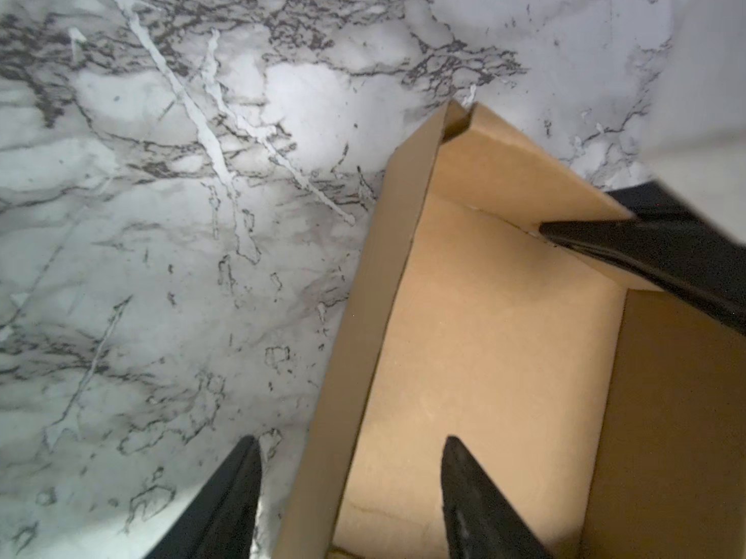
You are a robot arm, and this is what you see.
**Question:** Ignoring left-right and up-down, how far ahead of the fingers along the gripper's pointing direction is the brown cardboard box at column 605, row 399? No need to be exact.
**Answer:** 6 cm

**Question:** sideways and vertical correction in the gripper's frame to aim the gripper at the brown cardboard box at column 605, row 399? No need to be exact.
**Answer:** 13 cm to the right, 4 cm down

